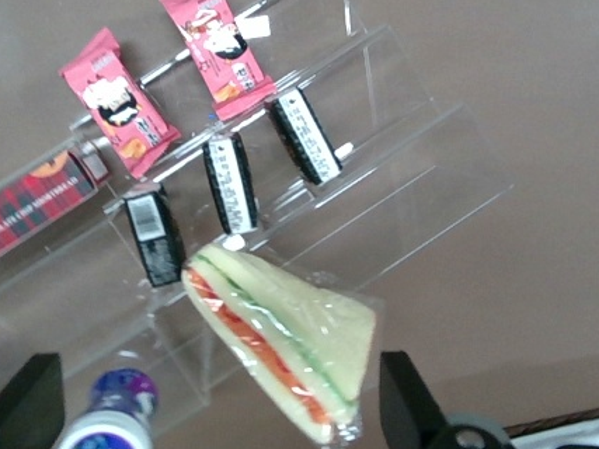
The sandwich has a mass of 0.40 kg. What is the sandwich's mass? 0.40 kg
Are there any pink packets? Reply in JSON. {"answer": "yes"}
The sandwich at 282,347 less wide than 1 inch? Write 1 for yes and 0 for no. 0
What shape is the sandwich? The sandwich is a triangular wedge.
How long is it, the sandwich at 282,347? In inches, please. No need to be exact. 5
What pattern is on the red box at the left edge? Plaid
